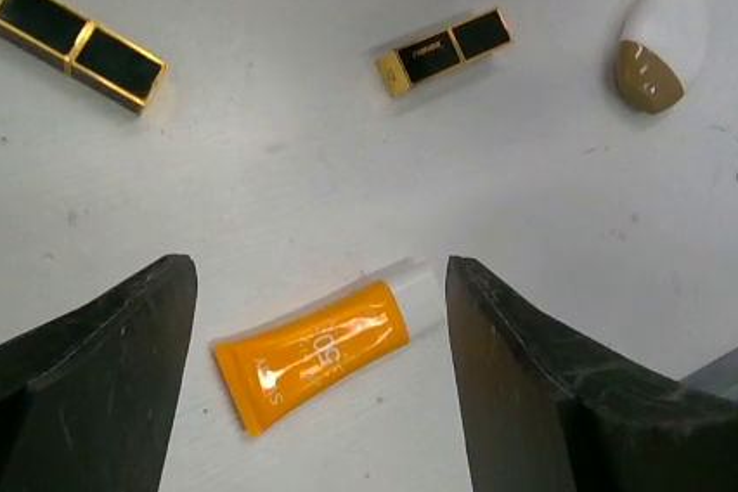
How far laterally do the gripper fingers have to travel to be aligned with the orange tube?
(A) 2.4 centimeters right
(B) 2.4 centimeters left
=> (B)
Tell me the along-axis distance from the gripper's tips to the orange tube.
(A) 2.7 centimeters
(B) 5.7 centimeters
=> (B)
